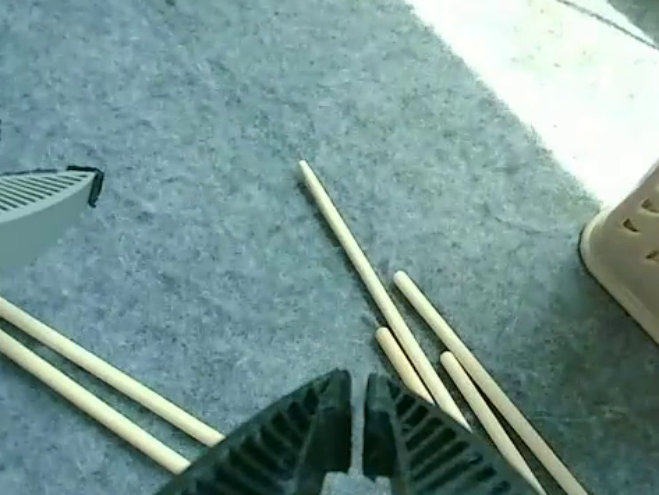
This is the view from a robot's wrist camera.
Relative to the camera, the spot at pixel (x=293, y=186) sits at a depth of 0.27 m.
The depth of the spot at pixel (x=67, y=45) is 0.29 m.
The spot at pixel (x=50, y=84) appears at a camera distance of 0.28 m.
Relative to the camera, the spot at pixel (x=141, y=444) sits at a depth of 0.22 m.
